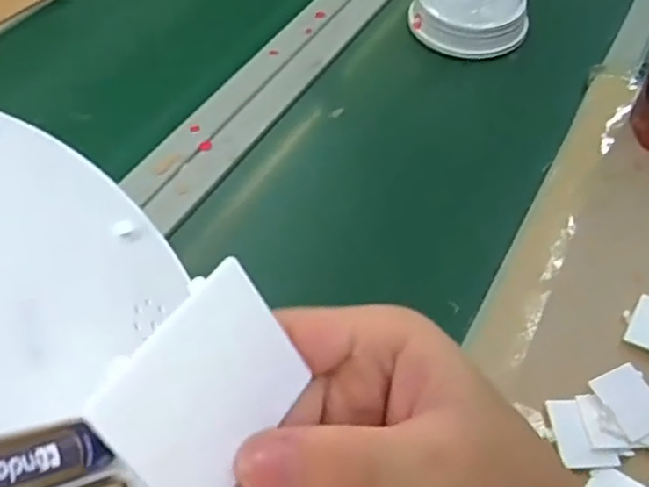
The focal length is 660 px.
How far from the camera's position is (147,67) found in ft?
2.71

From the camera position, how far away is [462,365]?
0.711 feet

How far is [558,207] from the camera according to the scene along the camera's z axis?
0.64 metres

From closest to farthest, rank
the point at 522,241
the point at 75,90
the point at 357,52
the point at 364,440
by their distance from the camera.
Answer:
the point at 364,440 → the point at 522,241 → the point at 75,90 → the point at 357,52

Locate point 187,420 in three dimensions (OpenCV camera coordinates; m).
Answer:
(-0.034, 0.045, 0.169)

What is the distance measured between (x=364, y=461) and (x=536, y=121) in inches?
42.24

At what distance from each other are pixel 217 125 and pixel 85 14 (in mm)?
314

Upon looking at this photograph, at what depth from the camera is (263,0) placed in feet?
3.02

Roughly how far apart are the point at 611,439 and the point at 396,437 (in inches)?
15.21

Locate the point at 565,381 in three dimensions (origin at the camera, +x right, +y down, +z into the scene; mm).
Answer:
(201, 115, 539)

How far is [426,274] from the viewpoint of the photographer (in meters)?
0.67

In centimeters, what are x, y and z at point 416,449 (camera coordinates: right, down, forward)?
(2.6, 5.8, 18.5)

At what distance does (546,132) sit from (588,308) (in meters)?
0.63

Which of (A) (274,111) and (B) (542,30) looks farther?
(B) (542,30)

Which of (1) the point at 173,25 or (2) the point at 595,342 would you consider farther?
(1) the point at 173,25

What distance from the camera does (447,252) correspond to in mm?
670

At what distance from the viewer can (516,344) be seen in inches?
21.98

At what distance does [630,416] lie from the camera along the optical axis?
0.50 m

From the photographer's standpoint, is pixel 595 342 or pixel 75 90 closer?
pixel 595 342

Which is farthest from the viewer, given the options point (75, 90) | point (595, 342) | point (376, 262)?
point (75, 90)

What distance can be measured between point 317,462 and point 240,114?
62.6 centimetres

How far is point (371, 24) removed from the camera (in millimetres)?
894

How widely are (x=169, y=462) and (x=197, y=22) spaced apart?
2.686 feet
